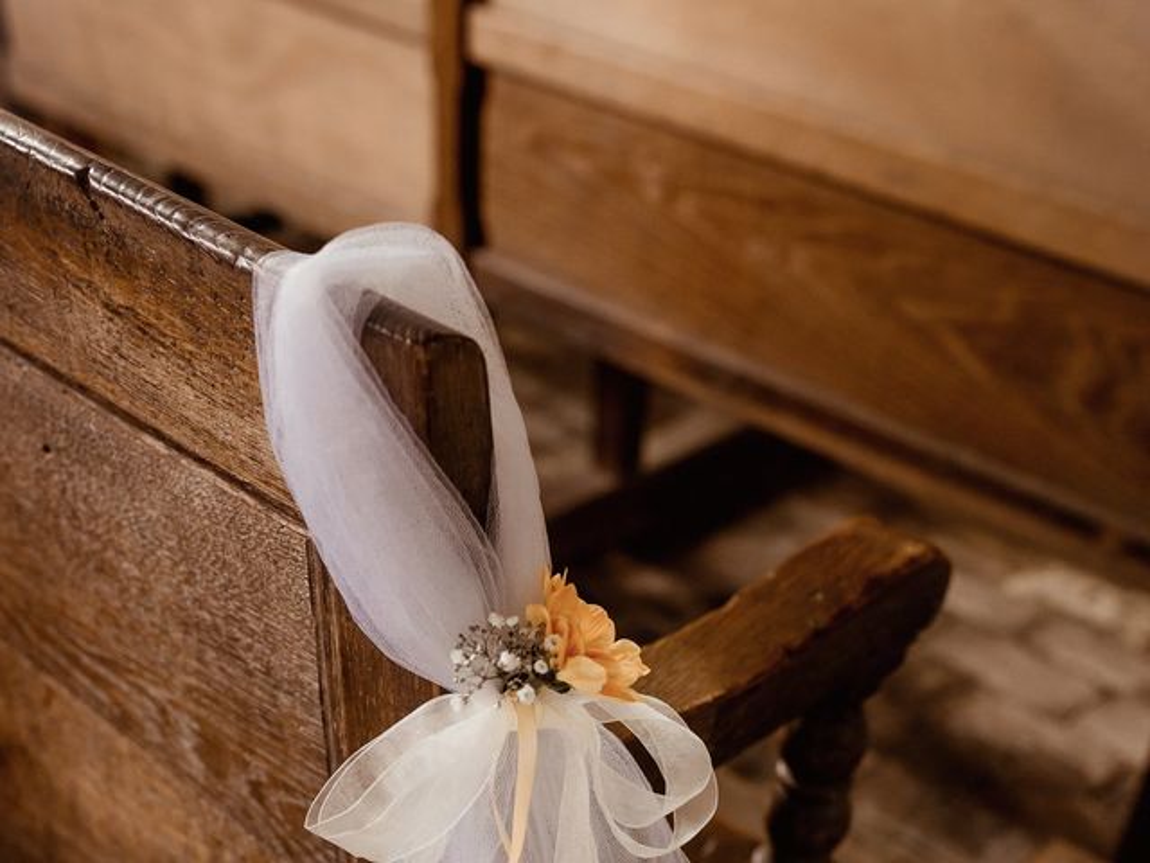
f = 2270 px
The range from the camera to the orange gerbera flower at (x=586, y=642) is 1.31 m.
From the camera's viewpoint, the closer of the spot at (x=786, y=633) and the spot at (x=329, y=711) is the spot at (x=329, y=711).
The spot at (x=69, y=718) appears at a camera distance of 1.68 m.
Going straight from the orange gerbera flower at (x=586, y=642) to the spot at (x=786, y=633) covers 0.45 m.
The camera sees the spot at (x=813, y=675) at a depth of 1.76 m.
